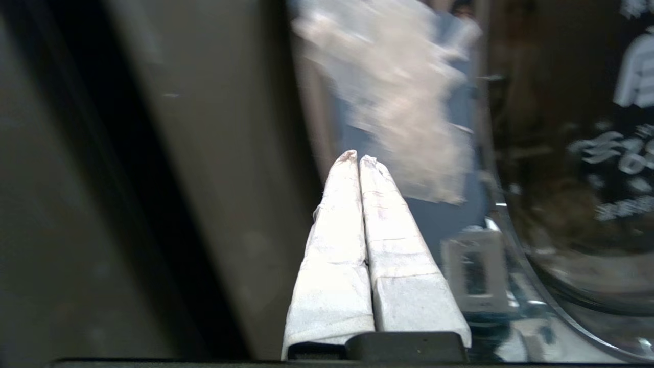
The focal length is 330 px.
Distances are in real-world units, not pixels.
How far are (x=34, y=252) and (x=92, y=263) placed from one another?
29mm

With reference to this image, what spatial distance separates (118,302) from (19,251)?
6.1 centimetres

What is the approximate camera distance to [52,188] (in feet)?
0.612

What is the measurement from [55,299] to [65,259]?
0.88 inches

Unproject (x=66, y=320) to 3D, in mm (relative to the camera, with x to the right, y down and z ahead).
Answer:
(-150, 77, 194)

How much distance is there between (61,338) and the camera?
7.57 inches

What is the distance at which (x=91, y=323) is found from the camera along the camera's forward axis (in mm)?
202

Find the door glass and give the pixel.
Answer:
(587, 179)

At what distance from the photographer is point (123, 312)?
215 mm

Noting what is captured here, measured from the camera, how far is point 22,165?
17.6cm

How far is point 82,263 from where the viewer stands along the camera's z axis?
0.648 ft

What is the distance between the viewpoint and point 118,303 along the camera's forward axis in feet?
0.697

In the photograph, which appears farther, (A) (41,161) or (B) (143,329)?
(B) (143,329)

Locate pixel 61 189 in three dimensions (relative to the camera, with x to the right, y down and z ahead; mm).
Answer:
(-149, 1, 189)

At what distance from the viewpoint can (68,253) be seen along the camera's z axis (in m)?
0.193
